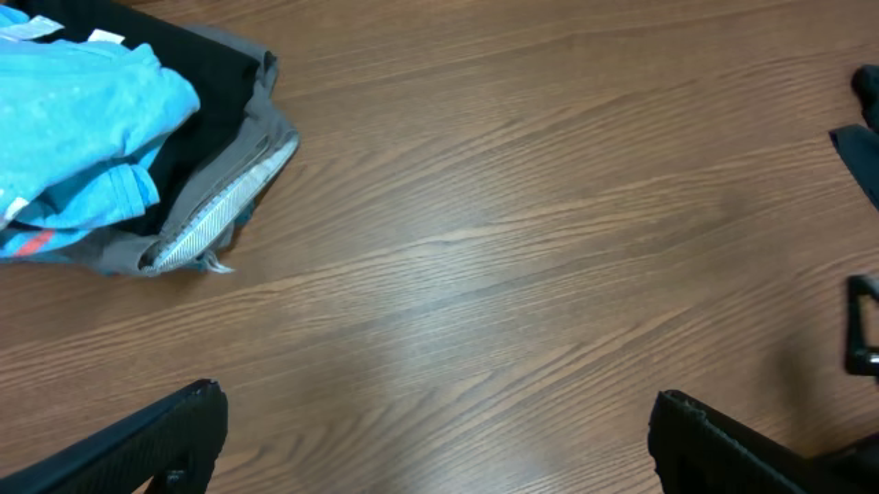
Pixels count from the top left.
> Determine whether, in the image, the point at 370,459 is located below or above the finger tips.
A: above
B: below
B
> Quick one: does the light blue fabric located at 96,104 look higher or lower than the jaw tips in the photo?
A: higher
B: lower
A
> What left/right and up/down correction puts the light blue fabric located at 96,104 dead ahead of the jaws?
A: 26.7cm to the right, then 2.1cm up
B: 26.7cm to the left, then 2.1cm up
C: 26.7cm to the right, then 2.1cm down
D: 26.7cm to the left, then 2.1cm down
B
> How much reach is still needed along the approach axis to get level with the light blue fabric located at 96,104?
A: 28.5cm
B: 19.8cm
A
